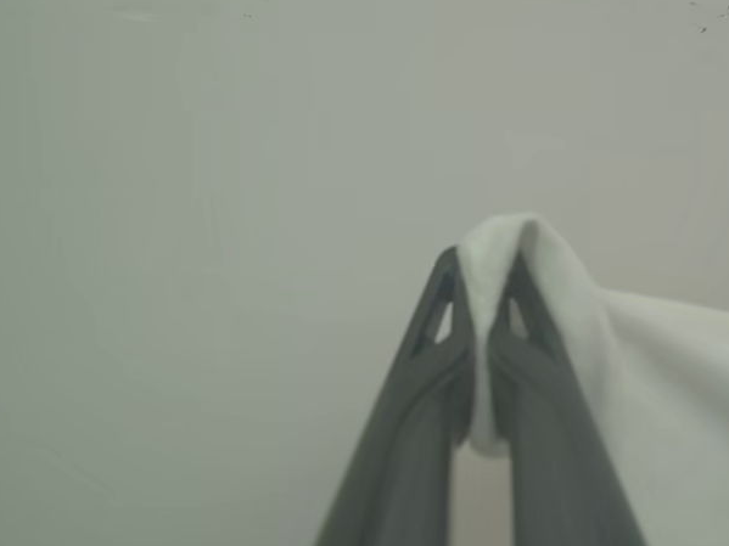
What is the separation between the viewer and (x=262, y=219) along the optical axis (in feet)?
1.339

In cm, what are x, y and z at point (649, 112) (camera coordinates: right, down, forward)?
(18.7, -10.7, 36.4)

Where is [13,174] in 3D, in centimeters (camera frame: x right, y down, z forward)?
(-20.8, -6.1, 41.0)

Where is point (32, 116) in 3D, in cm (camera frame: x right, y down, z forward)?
(-19.5, -9.5, 40.0)

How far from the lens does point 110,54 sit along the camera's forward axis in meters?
0.386

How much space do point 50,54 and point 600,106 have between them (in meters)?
0.336

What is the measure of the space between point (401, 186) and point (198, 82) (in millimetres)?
136

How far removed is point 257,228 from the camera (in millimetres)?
412

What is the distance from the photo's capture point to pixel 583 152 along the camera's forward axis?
1.222ft

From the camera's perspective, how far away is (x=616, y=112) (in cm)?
36.3

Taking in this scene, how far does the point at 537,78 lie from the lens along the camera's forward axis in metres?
0.364

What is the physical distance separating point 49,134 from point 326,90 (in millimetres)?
166

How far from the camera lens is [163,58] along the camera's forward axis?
384mm

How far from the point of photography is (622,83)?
0.361 metres

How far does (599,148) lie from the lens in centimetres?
37.0

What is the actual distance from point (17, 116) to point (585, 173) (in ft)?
1.151

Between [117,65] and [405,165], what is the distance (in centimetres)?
18.0
